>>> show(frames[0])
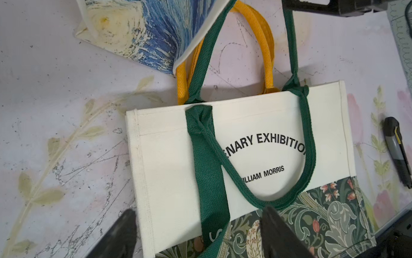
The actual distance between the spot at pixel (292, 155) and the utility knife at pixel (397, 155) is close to 30.6 centimetres.
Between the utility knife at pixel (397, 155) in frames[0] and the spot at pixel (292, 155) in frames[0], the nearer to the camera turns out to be the spot at pixel (292, 155) in frames[0].
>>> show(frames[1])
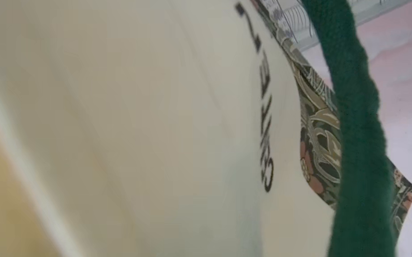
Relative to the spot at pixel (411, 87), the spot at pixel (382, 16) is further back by 8.0 centimetres.
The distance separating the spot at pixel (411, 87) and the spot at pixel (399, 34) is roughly 10.0 centimetres.
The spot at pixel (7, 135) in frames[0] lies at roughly 21.5 centimetres from the camera.
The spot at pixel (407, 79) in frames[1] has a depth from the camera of 44.6 centimetres.
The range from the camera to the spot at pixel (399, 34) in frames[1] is 48.5 centimetres.
